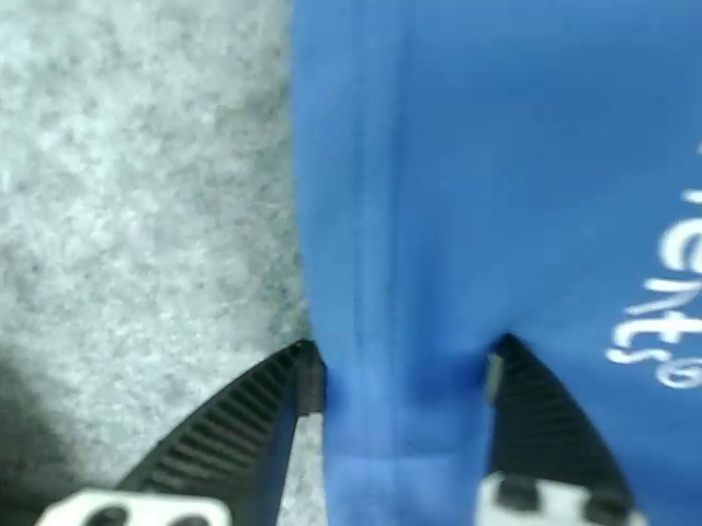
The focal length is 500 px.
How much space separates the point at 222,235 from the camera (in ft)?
0.387

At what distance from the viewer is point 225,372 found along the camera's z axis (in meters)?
0.140

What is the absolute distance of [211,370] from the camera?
13.9cm
